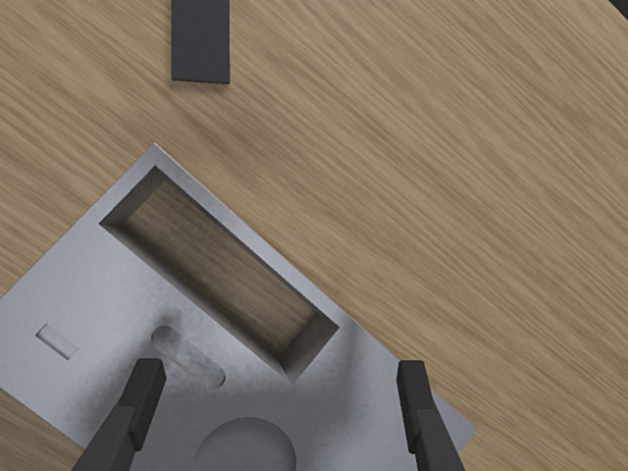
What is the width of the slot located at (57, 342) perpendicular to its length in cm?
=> 0.6
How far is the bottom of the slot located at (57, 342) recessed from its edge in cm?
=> 0.3
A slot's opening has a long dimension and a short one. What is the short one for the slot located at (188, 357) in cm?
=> 0.9
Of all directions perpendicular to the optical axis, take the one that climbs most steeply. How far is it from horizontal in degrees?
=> 13
